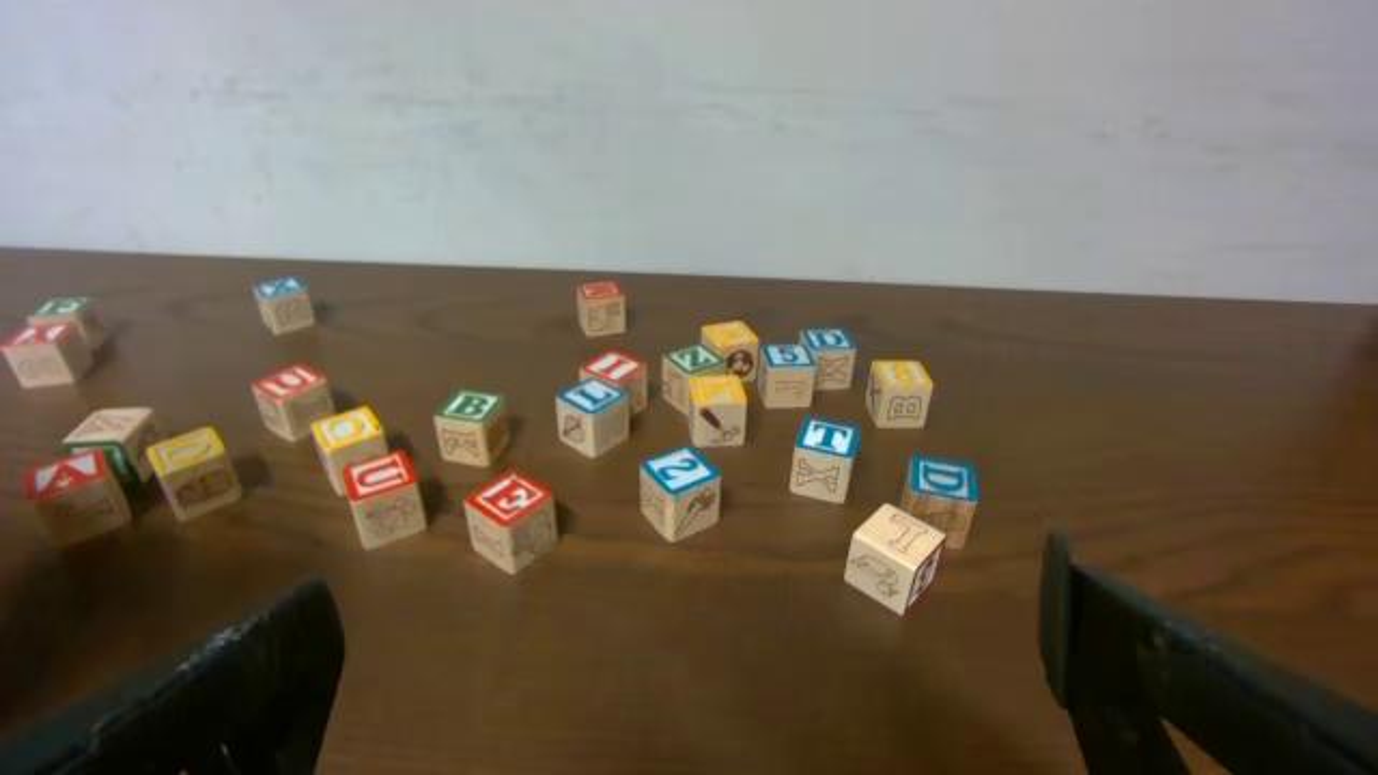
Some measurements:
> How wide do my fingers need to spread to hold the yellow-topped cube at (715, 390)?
roughly 3.2 cm
